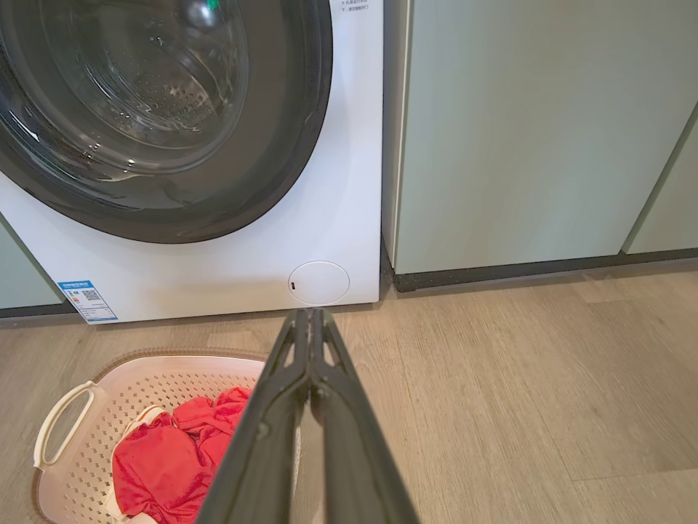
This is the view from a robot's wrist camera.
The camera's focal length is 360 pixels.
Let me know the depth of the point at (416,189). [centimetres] 58.0
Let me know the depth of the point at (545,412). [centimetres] 56.6
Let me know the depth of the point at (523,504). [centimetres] 47.2
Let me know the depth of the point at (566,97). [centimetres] 52.5
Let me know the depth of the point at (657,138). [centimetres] 58.9
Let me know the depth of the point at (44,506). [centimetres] 33.3
